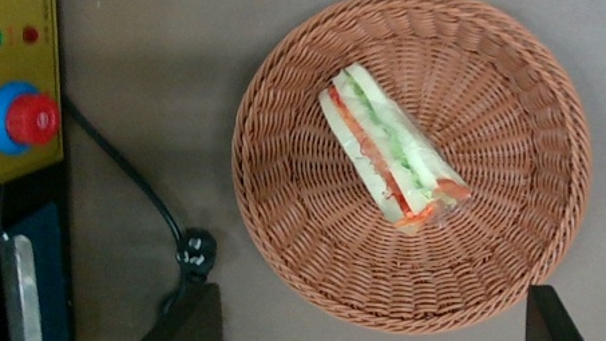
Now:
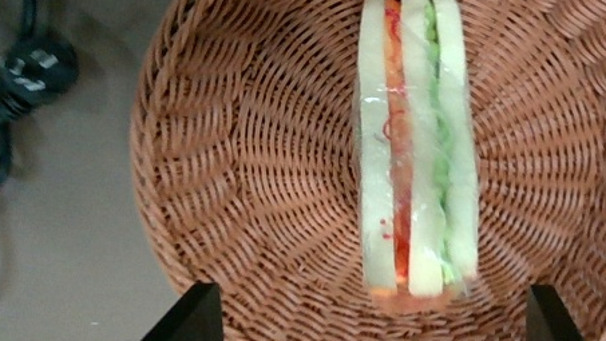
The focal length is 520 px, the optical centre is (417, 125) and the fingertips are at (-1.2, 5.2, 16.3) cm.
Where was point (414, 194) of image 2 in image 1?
[390, 170]
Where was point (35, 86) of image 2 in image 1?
[200, 260]
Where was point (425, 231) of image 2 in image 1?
[404, 183]
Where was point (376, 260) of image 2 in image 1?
[389, 210]
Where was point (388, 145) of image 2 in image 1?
[366, 157]
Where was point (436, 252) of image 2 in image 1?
[415, 187]
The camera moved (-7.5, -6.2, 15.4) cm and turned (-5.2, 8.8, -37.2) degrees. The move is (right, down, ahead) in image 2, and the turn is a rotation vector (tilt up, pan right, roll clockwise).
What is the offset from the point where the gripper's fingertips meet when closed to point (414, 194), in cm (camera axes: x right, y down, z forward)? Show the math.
Same point in image 1: (390, 170)
Lens distortion: small
Without the rotation = (390, 170) rotated by (5.2, -8.8, 37.2) degrees = (307, 75)
Shift in y = 75 − 194 = -119 px
Pixels from centre = 75 − 125 = -50 px
Depth = (focal length × move down − pixels from centre × move ahead) ÷ shift = (520 × (-6.2) − (-50) × 15.4) ÷ (-119) = (-3224 − (-770)) ÷ (-119) = -2454 ÷ (-119) = 20.6 cm
Right of the camera = (x − centre x) × depth ÷ focal length = (414 − 417) × 20.6 ÷ 520 = -0.1 cm
Down from the camera = (y − centre y) × depth ÷ focal length = (194 − 125) × 20.6 ÷ 520 = 2.7 cm
Offset = (right, down, depth) − fingertips = (-0.1, 2.7, 20.6) − (-1.2, 5.2, 16.3) = (1.1, -2.5, 4.3) cm
Would the fingertips close on that exact spot? no
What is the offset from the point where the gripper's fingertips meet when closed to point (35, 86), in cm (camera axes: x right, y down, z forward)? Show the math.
Same point in image 1: (200, 260)
Lens distortion: small
Without the rotation = (200, 260) rotated by (5.2, -8.8, 37.2) degrees = (79, 27)
Shift in y = 27 − 86 = -59 px
Pixels from centre = 27 − 125 = -98 px
Depth = (focal length × move down − pixels from centre × move ahead) ÷ shift = (520 × (-6.2) − (-98) × 15.4) ÷ (-59) = (-3224 − (-1509.2)) ÷ (-59) = -1714.8 ÷ (-59) = 29.1 cm
Right of the camera ≈ -21.6 cm
Down from the camera ≈ -2.2 cm
Offset = (right, down, depth) − fingertips = (-21.6, -2.2, 29.1) − (-1.2, 5.2, 16.3) = (-20.4, -7.4, 12.8) cm
Would the fingertips close on that exact spot? no
